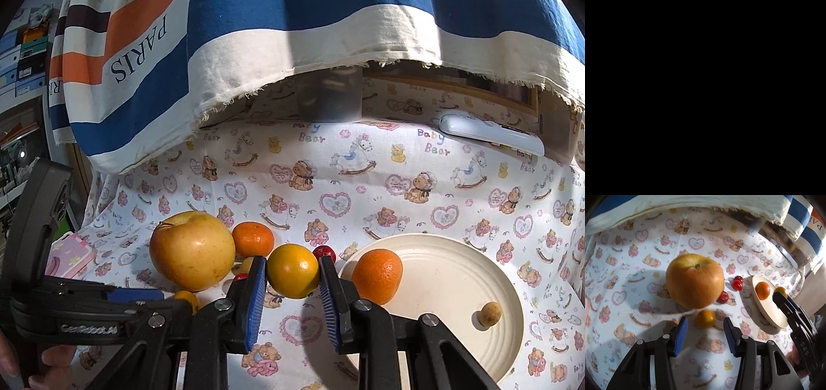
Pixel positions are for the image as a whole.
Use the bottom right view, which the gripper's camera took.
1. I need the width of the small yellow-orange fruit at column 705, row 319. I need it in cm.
I'd put it at 2.9 cm.
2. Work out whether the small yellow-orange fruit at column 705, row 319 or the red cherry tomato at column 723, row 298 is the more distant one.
Farther: the red cherry tomato
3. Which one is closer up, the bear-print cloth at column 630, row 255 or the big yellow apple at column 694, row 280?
Pretty sure it's the big yellow apple.
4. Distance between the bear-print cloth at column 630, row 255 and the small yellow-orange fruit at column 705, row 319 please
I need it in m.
Just about 0.225 m.
